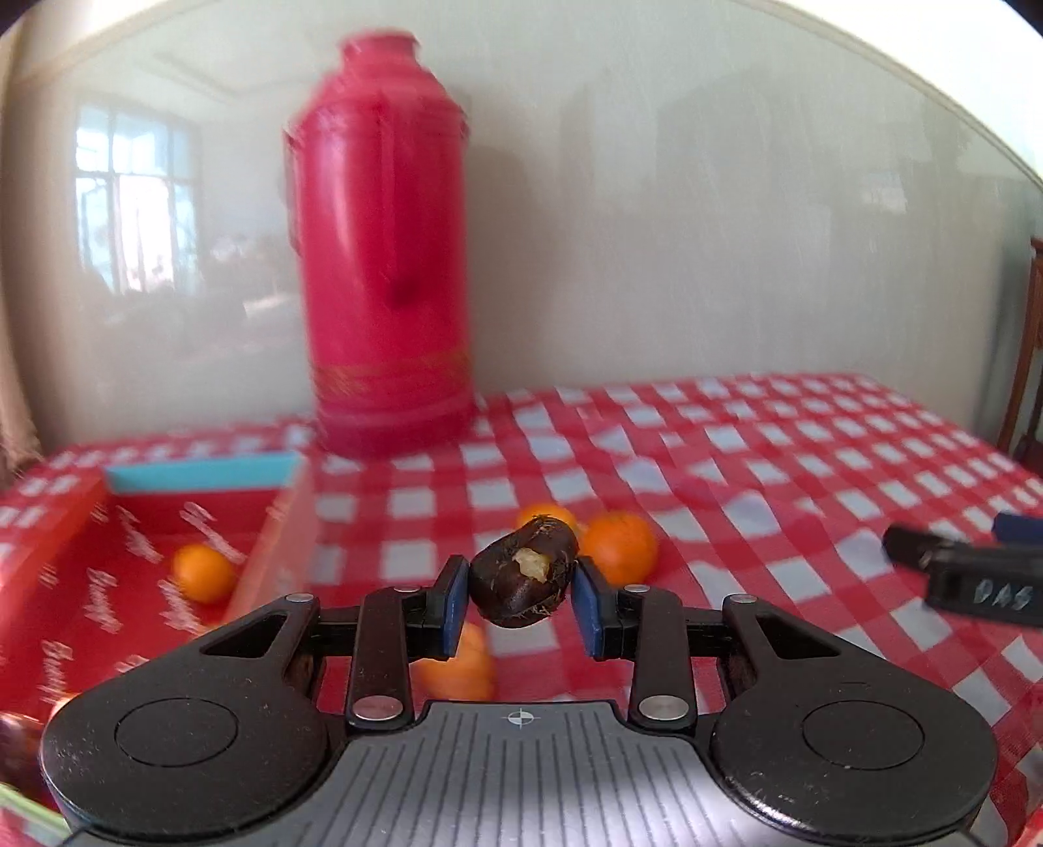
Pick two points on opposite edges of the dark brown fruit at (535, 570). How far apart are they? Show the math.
Real size ≈ 3.2 cm
Edges: (475, 605), (577, 546)
Size in pixels = √((577 - 475)² + (605 - 546)²) = 118 px
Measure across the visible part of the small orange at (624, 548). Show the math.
Real size ≈ 4.1 cm
Edges: (594, 518), (649, 573)
Size in pixels = √((649 - 594)² + (573 - 518)²) = 78 px
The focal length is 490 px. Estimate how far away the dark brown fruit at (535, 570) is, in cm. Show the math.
Depth = focal length × real size / size in pixels = 490 × 3.2 / 118 = 13.3 cm
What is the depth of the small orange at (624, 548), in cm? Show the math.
Depth = focal length × real size / size in pixels = 490 × 4.1 / 78 = 25.8 cm
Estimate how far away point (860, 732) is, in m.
0.046
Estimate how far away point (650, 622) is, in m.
0.086
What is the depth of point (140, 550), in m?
0.259
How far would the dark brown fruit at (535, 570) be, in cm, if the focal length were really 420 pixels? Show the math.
Depth = focal length × real size / size in pixels = 420 × 3.2 / 118 = 11.4 cm
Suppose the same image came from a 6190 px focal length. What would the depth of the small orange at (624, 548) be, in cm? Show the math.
Depth = focal length × real size / size in pixels = 6190 × 4.1 / 78 = 325.4 cm
